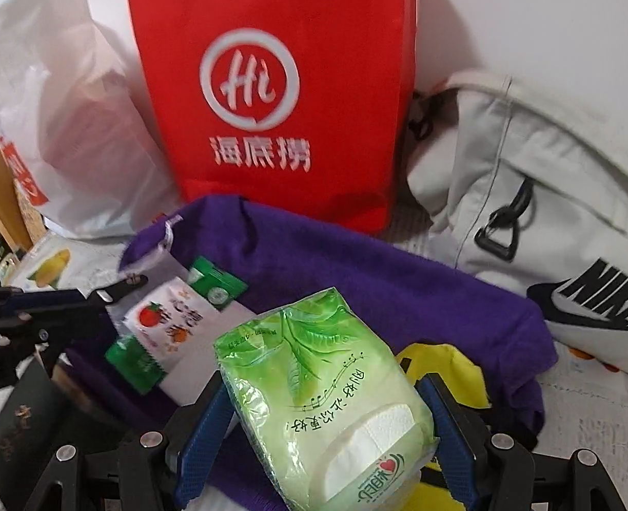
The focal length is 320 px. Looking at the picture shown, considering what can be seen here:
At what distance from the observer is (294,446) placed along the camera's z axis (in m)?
0.079

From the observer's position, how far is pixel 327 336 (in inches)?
4.20

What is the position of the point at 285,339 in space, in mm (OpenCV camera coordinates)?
(-10, 29, 106)

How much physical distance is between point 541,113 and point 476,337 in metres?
0.171

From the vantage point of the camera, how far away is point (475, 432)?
0.069 m

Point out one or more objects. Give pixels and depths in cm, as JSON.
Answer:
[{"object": "purple cloth", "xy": [372, 280], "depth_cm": 26.0}, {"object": "green tissue pack", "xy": [321, 418], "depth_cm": 8.3}]

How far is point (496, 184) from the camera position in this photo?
197 millimetres

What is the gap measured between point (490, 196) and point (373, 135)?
0.096m

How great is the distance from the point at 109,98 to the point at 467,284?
39.2cm

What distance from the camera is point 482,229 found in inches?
8.08

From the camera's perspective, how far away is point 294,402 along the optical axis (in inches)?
3.46

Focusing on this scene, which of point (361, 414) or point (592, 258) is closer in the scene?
point (361, 414)

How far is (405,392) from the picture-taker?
8.9cm

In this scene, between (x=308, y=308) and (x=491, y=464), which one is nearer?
(x=491, y=464)

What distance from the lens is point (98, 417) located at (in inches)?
5.88

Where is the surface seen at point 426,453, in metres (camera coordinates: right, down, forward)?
(0.035, 0.062, 0.081)

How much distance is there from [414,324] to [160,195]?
30.0 centimetres

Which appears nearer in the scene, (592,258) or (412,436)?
(412,436)
